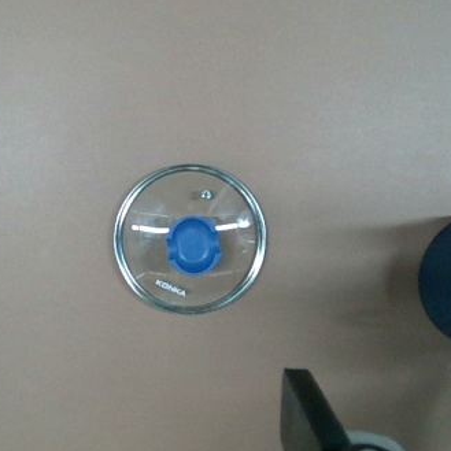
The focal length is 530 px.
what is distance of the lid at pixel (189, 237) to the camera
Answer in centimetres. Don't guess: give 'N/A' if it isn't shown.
That's 56.2 centimeters.

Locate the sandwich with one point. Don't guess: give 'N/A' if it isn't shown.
N/A

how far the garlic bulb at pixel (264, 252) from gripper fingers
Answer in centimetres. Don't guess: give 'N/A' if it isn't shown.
N/A

